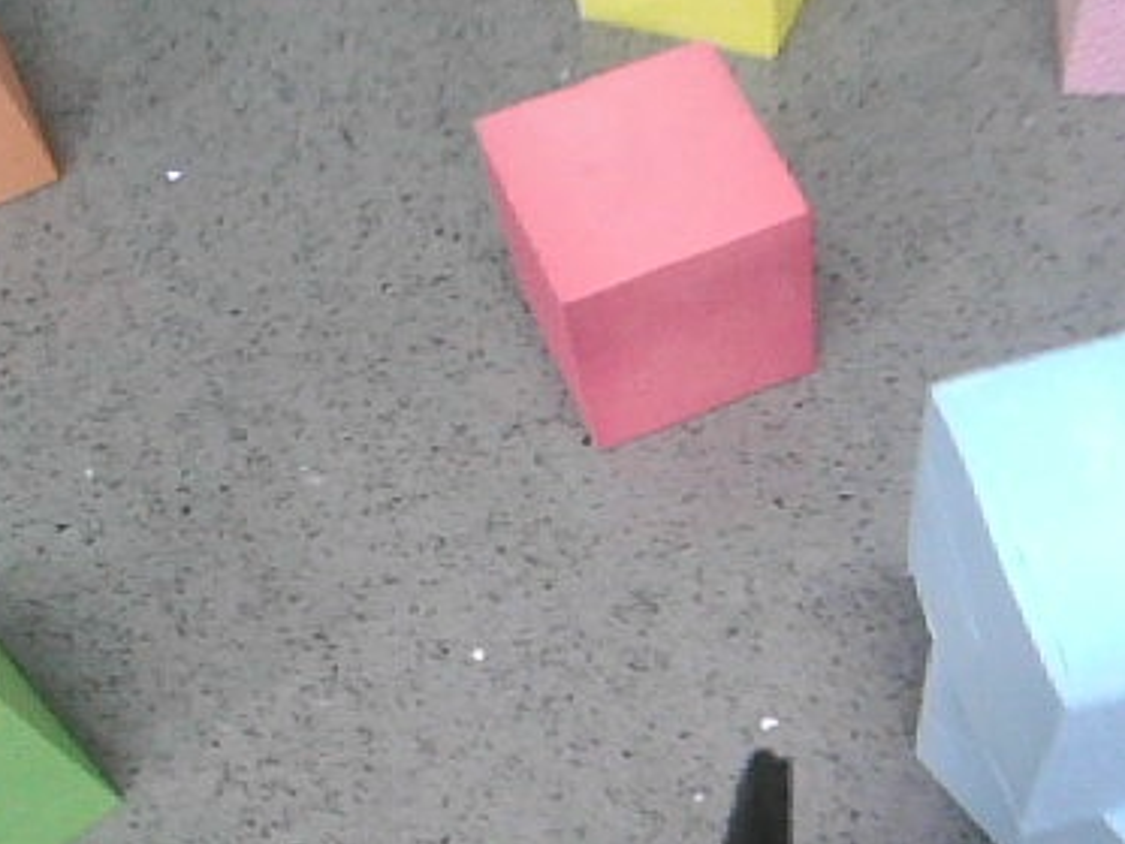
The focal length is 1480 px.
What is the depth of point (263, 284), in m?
0.410
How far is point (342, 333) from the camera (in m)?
0.401
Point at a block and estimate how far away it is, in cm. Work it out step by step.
Position in the image: (652, 206)
Opposite edges: (603, 74), (722, 402)
Size in pixels = sqrt((722 - 603)^2 + (402 - 74)^2) = 349 px
Actual size: about 8.3 cm
Depth = focal length * actual size / size in pixels = 1480 * 8.3 / 349 = 35.2 cm
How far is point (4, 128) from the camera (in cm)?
40.9
